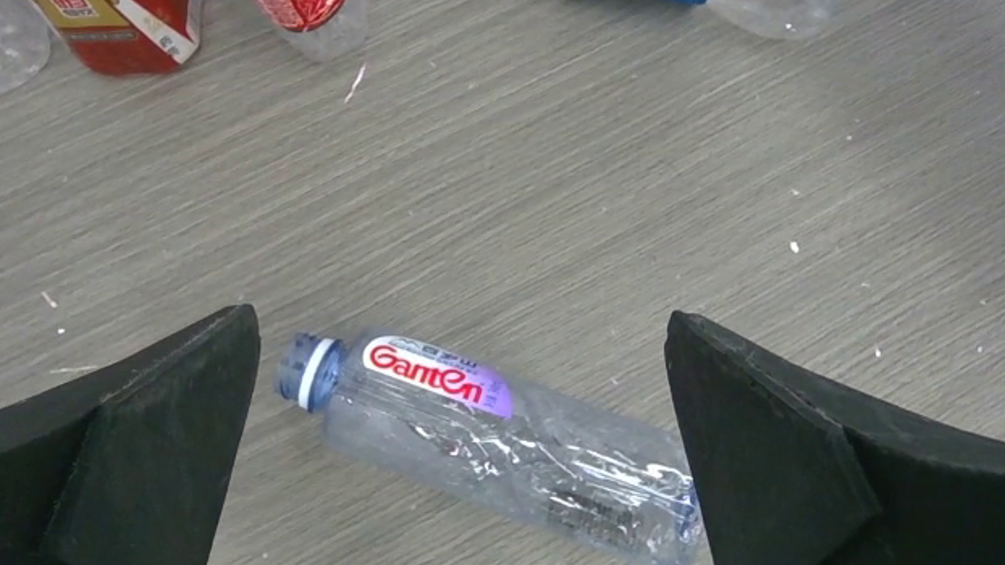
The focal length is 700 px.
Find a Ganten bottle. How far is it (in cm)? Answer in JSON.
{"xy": [500, 439], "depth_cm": 26.8}
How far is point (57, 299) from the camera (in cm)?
33.9
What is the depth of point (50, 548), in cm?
7.6
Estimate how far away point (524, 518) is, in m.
0.274
